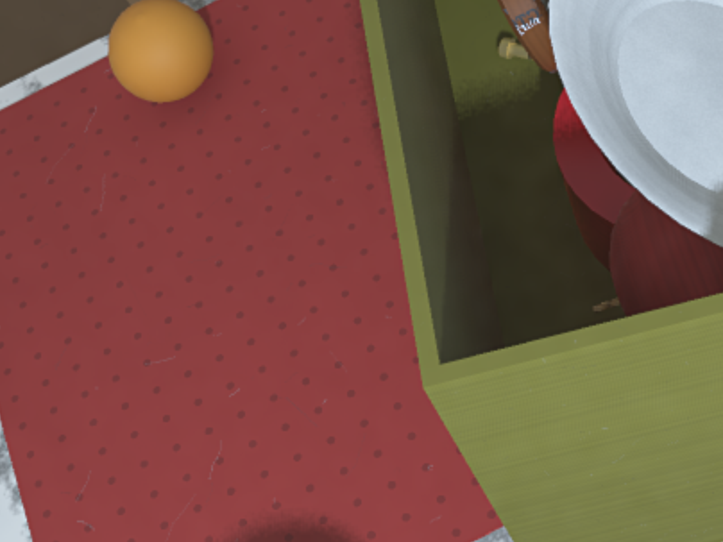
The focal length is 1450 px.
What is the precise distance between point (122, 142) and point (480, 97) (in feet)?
0.580

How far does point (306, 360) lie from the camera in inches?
23.95

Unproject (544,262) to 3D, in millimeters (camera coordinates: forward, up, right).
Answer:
(595, 4, 76)

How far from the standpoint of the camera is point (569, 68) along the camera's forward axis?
0.435m

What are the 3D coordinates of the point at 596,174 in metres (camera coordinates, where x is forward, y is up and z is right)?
(0.552, 0.037, 0.090)

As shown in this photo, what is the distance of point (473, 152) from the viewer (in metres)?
0.633

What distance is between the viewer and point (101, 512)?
60.1 cm

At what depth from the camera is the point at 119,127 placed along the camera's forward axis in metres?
0.705

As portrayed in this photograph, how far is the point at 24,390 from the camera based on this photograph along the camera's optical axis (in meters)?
0.642

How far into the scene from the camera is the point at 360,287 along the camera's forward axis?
61.9cm

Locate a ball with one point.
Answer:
(160, 49)

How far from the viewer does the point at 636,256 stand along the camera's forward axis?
47.0cm

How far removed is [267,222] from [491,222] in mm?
104
